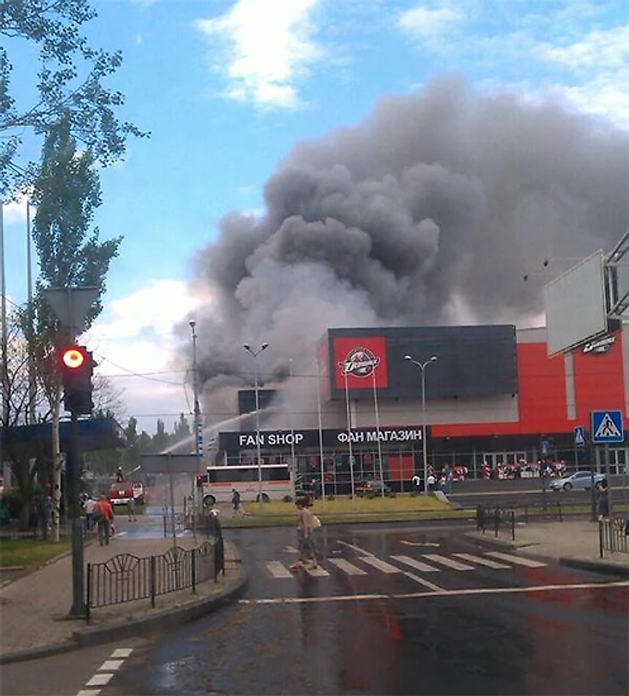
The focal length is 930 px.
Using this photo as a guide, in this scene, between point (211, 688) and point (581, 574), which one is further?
point (581, 574)

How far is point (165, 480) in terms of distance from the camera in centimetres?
2719

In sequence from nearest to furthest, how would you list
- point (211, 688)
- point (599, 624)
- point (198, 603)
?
point (211, 688) → point (599, 624) → point (198, 603)

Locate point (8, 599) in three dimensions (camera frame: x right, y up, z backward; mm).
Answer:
(-4508, -3697, -13750)

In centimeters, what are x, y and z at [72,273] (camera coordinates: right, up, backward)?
(-587, 181, -2267)

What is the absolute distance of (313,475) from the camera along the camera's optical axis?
66938mm

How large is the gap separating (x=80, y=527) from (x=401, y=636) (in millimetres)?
4234

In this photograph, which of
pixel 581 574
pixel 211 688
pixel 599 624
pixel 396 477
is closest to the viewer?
pixel 211 688

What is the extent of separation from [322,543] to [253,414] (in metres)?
51.2

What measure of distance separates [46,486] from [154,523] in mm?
8542

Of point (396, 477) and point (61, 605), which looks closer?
point (61, 605)

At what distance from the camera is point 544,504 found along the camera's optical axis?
114 ft

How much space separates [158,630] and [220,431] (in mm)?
65499

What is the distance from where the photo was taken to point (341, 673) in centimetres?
806

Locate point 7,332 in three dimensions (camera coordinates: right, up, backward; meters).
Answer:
(-9.95, 0.52, -30.25)

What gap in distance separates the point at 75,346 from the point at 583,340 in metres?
16.9

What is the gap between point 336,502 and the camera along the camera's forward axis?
5197 cm

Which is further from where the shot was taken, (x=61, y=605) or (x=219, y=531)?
(x=219, y=531)

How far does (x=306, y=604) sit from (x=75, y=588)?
330 cm

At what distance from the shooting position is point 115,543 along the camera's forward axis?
27078 millimetres

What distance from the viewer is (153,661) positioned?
9.15m

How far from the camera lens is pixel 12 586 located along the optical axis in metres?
15.5

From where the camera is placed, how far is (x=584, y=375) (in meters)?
72.6
